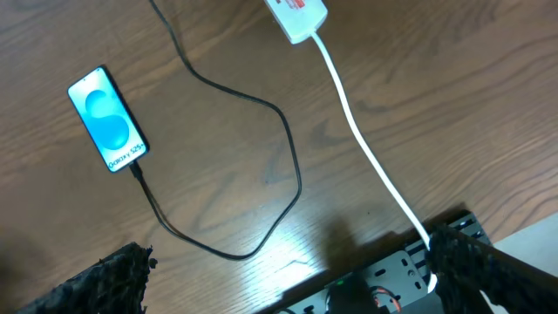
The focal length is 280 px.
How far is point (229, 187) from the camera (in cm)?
43.1
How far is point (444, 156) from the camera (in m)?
0.40
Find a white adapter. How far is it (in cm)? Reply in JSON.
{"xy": [299, 14], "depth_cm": 39.1}
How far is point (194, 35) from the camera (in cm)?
43.3
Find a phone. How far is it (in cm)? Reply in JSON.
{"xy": [111, 126], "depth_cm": 44.0}
